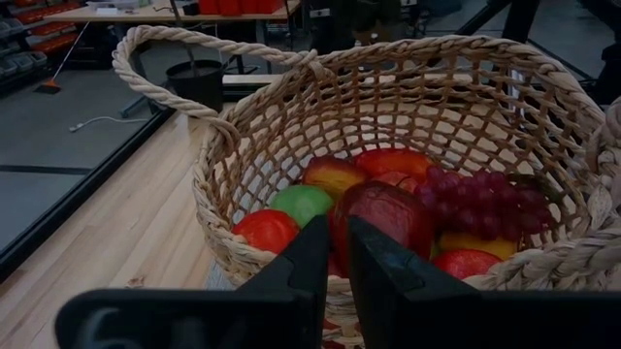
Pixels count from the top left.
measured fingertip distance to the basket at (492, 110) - 26.5 cm
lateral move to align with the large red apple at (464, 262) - 9.7 cm to the right
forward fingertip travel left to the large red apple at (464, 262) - 9.3 cm
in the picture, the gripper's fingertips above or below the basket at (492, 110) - below
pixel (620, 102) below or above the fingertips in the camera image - above
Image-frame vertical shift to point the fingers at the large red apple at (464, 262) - down
